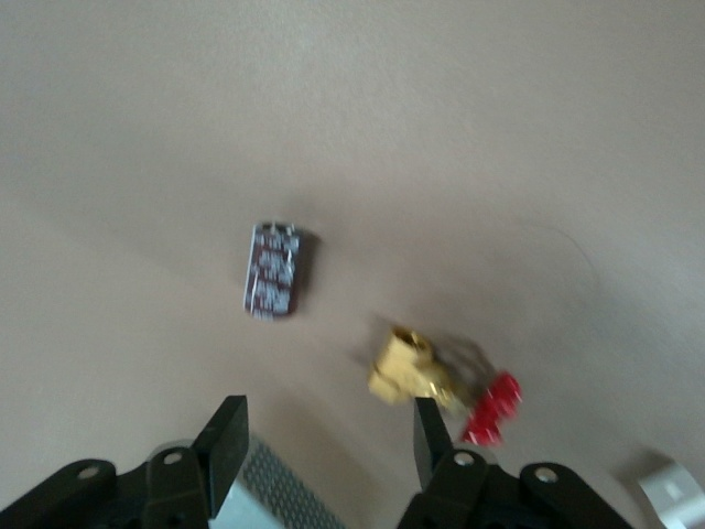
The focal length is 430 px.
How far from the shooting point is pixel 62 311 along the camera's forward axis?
275 millimetres

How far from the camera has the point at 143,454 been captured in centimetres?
29.4

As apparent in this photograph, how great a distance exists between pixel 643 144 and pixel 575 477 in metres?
0.169

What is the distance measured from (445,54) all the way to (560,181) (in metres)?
0.084

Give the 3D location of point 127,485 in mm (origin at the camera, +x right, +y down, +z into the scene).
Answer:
(-58, 55, 108)

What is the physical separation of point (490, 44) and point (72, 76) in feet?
0.738

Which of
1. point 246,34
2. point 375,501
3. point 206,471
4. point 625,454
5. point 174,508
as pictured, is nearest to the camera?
point 174,508

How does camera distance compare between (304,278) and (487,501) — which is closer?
(487,501)

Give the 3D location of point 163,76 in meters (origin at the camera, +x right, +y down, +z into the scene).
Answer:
(-0.104, -0.104, 0.228)

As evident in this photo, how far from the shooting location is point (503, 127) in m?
0.209

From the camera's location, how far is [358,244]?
0.771 feet

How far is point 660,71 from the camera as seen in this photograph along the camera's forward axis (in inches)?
7.61

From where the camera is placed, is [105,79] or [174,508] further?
[105,79]

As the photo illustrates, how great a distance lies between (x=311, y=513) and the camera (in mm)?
271

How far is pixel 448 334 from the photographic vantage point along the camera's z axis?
0.783 ft

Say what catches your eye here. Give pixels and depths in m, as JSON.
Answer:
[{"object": "dark printed cylinder", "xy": [272, 271], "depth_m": 0.221}]

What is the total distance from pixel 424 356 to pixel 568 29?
171 millimetres

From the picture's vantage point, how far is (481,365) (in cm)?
24.0
